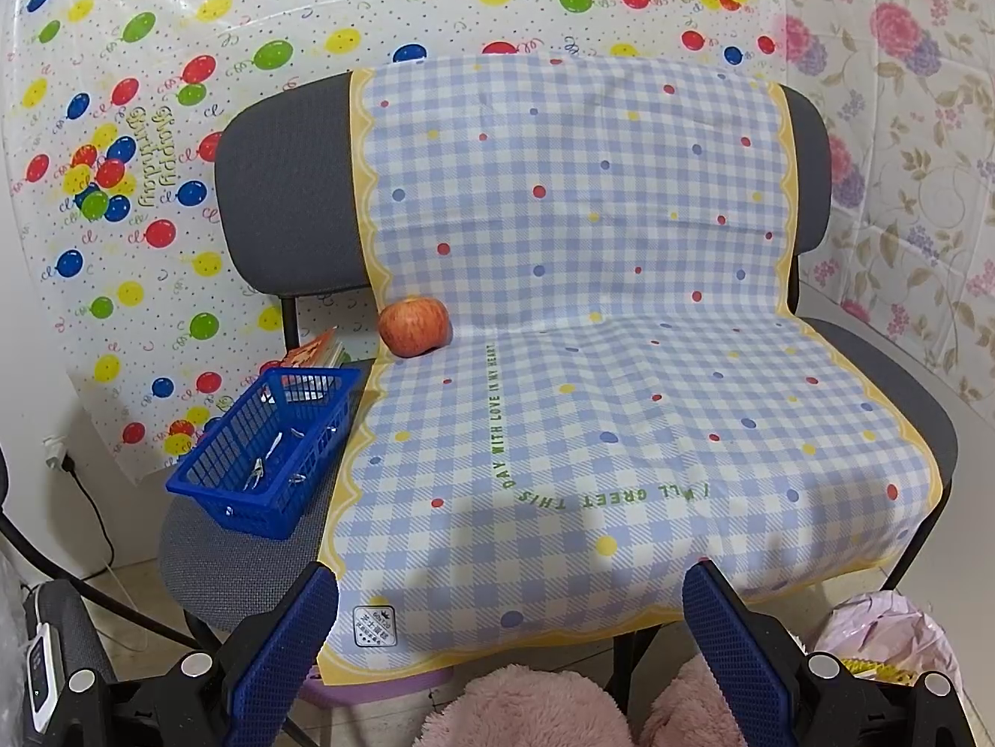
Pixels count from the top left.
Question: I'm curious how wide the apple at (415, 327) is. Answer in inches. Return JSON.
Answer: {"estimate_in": 3.2}

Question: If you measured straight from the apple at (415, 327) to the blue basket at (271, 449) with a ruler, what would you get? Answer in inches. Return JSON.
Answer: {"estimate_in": 8.1}

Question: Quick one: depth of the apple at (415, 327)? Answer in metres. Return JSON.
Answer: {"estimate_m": 0.495}

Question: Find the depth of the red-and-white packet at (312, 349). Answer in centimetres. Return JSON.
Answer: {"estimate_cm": 50.9}

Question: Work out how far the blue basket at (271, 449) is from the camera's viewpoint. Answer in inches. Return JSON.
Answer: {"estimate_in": 15.6}

